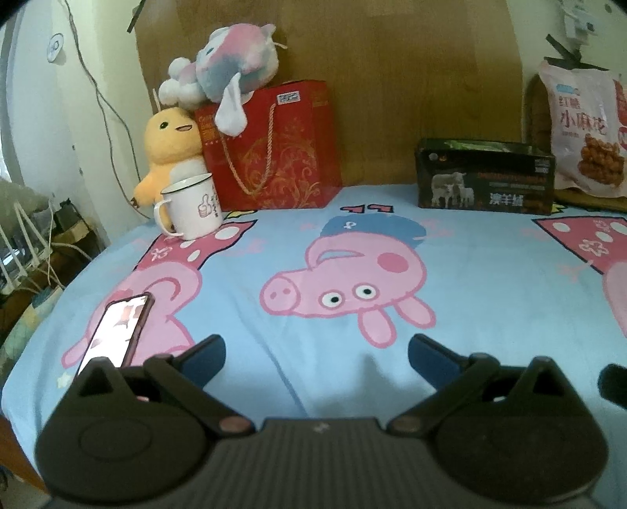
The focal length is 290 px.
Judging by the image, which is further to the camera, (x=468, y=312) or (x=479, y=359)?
(x=468, y=312)

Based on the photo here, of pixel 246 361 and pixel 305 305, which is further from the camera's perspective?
pixel 305 305

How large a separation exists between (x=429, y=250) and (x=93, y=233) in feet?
2.303

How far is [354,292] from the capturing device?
0.846ft

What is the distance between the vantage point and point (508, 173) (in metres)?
0.310

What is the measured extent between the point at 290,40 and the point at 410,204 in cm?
36.5

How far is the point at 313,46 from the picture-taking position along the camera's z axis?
401 mm

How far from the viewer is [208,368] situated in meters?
0.117

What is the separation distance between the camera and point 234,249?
36.4 centimetres

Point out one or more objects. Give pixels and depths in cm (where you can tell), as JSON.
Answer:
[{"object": "white mug", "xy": [192, 207], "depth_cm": 40.0}, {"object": "snack bag", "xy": [584, 125]}, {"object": "yellow plush", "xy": [172, 148], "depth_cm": 41.2}, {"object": "pastel plush", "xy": [231, 66], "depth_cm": 33.0}, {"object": "red gift bag", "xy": [270, 148], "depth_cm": 40.1}, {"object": "phone", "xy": [117, 333], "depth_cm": 24.8}]

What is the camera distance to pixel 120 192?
60.6 centimetres

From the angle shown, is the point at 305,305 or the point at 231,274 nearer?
the point at 305,305

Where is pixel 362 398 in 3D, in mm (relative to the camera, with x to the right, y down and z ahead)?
(26, 81, 170)

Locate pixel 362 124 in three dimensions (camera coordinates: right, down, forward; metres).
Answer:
(0.074, -0.257, 0.469)

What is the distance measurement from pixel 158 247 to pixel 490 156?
0.511 meters

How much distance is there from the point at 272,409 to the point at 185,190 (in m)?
0.337

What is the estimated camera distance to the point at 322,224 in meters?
0.384

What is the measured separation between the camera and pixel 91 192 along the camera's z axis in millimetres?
517
